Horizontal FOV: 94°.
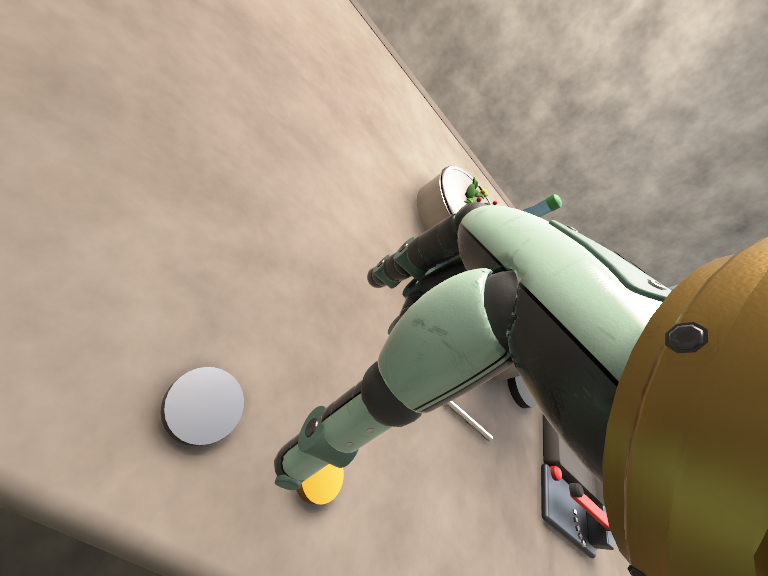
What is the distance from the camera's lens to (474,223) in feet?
0.335

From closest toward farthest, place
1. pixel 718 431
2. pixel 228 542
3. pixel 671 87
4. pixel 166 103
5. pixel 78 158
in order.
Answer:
pixel 718 431, pixel 228 542, pixel 78 158, pixel 166 103, pixel 671 87

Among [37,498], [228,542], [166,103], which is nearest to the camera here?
[37,498]

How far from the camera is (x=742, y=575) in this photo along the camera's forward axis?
30 mm

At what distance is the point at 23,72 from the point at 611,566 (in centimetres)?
118.8

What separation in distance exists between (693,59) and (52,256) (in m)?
3.139

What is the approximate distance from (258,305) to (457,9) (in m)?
2.722

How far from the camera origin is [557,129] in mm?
2609

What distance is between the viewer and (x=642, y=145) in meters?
2.519

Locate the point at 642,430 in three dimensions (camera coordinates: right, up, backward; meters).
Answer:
(0.030, -0.016, -0.041)

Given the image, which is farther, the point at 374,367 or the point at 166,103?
the point at 166,103

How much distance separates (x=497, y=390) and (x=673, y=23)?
8.731ft

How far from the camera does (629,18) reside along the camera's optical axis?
6.924ft

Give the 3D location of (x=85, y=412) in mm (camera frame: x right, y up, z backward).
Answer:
(-230, -96, -275)

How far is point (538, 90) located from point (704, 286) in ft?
9.809

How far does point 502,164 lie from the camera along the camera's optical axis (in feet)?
9.492

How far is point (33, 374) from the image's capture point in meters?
0.263

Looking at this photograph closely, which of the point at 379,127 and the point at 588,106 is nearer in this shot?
the point at 379,127

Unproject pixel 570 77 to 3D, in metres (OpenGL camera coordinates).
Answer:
(1.249, 1.410, -2.382)

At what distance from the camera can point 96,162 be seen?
347 millimetres

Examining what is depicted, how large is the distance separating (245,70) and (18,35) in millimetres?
259

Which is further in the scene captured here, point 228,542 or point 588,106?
point 588,106

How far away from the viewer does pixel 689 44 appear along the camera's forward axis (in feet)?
6.919
